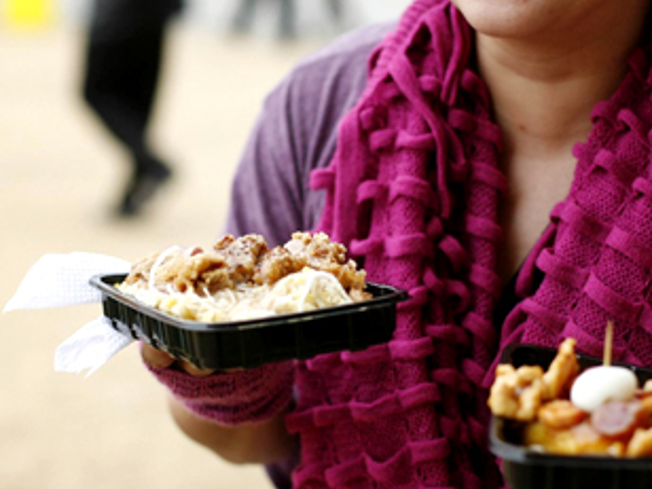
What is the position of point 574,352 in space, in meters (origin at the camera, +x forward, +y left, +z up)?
(1.50, -0.29, -0.12)

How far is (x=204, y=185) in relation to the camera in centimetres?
793

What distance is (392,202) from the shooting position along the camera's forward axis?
1.83m

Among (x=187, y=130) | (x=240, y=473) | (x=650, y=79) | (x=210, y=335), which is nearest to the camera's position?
(x=210, y=335)

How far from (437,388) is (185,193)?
607 centimetres

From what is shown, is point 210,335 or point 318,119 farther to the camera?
point 318,119

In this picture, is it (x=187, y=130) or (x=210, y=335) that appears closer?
(x=210, y=335)

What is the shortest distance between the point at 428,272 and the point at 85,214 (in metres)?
5.68

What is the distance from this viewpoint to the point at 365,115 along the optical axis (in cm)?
187

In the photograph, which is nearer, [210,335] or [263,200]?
[210,335]

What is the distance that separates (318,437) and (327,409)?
6 centimetres

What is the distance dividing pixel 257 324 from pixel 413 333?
1.21 ft

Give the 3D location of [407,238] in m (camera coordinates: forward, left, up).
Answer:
(1.78, -0.11, 0.01)

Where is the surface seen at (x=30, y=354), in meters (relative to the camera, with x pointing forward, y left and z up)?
(5.32, 1.18, -0.44)

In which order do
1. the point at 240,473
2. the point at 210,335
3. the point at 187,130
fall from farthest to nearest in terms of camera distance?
the point at 187,130, the point at 240,473, the point at 210,335

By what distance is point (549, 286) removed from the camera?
1.73 m

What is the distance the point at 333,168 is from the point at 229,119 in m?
8.04

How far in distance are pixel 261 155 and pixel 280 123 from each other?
0.06 m

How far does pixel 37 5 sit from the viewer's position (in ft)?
47.9

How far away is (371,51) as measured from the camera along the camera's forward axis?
2008mm

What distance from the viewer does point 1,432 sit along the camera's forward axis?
465cm

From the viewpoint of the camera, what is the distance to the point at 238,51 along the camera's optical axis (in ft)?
42.3

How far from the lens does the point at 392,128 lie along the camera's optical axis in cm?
186
